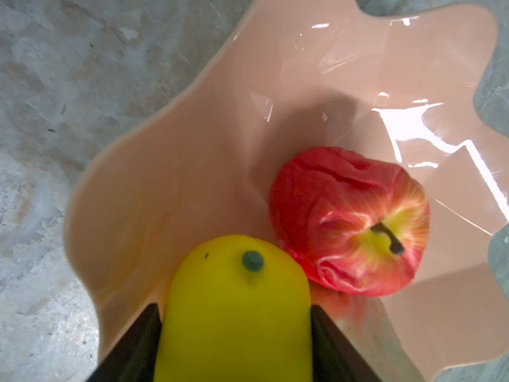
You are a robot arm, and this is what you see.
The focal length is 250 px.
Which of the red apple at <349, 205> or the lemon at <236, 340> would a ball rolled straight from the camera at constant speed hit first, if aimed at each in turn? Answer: The lemon
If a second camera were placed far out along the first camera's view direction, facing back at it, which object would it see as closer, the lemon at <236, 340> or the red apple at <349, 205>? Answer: The red apple
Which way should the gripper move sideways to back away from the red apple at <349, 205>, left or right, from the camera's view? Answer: Left
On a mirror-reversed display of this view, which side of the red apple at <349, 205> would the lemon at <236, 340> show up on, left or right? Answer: Right
